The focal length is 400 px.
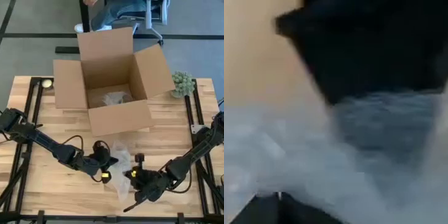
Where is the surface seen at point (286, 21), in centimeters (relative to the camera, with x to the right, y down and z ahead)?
(-2.0, -3.6, 16.0)

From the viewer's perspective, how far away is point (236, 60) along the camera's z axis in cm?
31.3

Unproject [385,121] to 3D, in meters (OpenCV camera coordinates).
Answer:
(0.019, 0.004, 0.166)

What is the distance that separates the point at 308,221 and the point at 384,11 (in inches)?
3.72

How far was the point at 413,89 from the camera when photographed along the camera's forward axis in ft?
0.533

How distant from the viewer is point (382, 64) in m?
0.162

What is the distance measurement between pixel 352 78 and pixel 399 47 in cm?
2.0

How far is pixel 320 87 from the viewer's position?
0.552 ft

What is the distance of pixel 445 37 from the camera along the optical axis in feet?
0.528

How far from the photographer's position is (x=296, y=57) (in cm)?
35.4

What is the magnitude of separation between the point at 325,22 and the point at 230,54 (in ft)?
0.578

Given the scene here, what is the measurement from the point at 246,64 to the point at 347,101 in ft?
0.559

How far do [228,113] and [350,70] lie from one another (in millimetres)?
138

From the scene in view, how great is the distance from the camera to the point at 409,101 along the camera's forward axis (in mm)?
164

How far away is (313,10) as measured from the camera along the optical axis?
0.500ft

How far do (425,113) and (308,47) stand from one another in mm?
52

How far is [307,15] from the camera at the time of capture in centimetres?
15.4

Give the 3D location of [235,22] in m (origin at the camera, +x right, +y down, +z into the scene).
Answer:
(-0.086, -0.077, 0.339)
